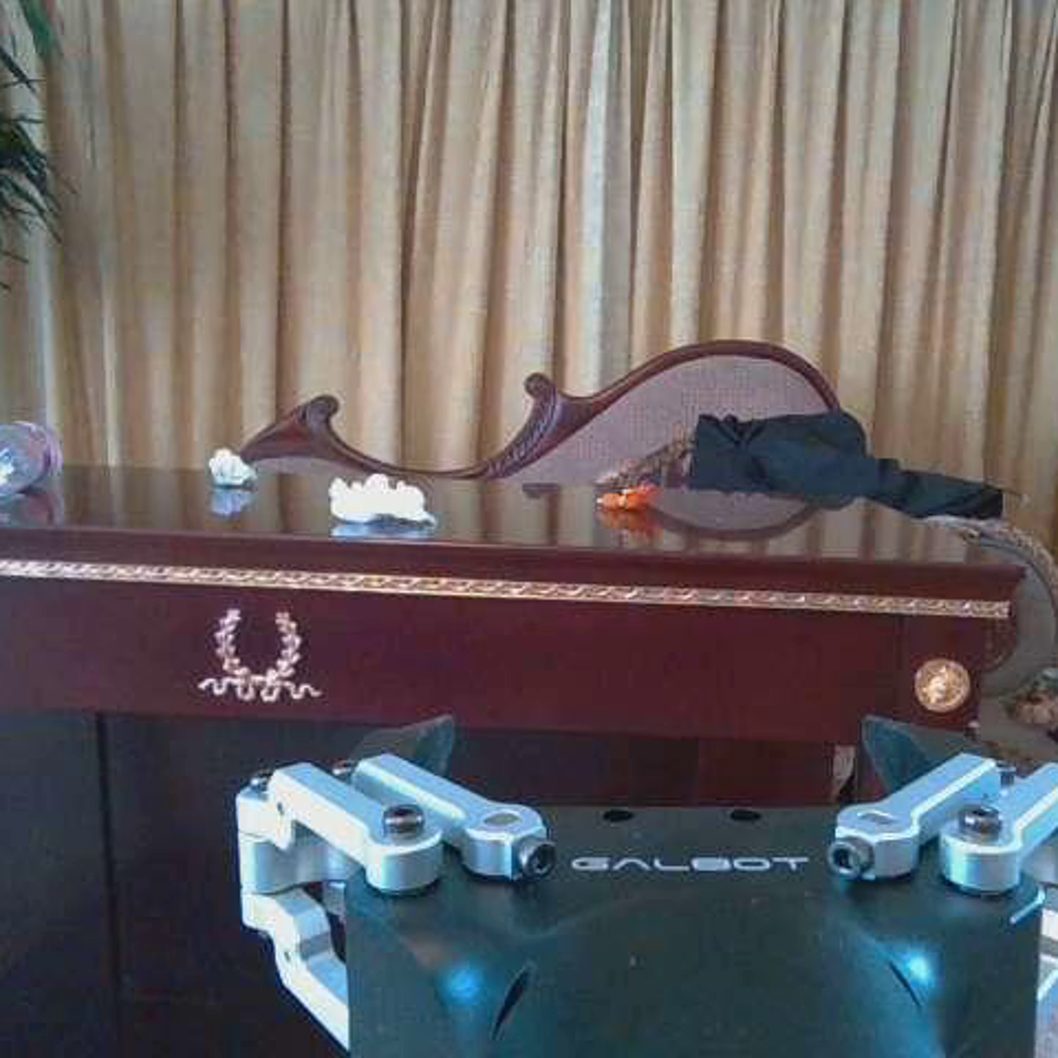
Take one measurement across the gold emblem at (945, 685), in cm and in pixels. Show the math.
Real size ≈ 4.3 cm
Opposite edges: (915, 685), (970, 685)
Size in pixels = 970 - 915 = 55 px
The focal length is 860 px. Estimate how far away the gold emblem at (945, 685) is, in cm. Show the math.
Depth = focal length × real size / size in pixels = 860 × 4.3 / 55 = 67.2 cm
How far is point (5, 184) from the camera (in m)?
2.19
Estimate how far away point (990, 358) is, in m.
2.69
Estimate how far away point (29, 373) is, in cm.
264.3
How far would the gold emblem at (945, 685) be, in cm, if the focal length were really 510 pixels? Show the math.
Depth = focal length × real size / size in pixels = 510 × 4.3 / 55 = 39.9 cm
